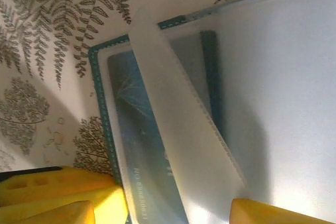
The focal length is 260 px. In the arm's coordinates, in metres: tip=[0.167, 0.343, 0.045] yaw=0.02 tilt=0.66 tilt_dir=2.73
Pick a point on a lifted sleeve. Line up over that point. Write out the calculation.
Lifted sleeve: at (184, 129)
Spot straight below the gripper: (190, 191)
Gap right in the picture: about -0.002 m
Gap up in the picture: about 0.027 m
Picture right, in the arm's axes = (cos(yaw), sin(yaw)) = (cos(0.02), sin(0.02)) = (1.000, 0.020)
Picture up, in the arm's axes = (-sin(yaw), cos(yaw)) = (-0.020, 1.000)
Move = gap right * picture right + gap up * picture up = -0.002 * (1.000, 0.020) + 0.027 * (-0.020, 1.000) = (-0.003, 0.027) m
Goal = tip + move = (0.167, 0.343) + (-0.003, 0.027) = (0.164, 0.370) m
Length of the move = sqrt((-0.003)^2 + 0.027^2) = 0.027 m
Lined up already (within 0.02 m)? 0.027 >= 0.02, so no
